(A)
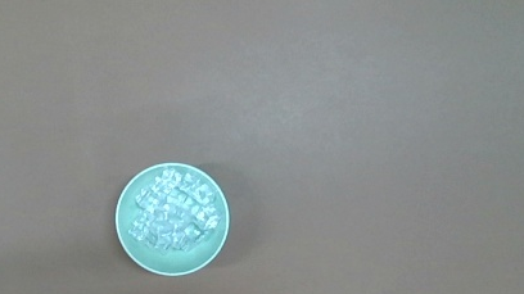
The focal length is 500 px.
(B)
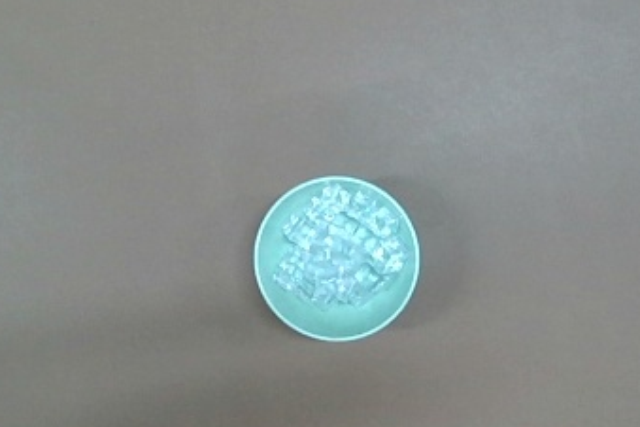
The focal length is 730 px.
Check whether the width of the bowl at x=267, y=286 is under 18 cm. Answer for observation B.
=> Yes
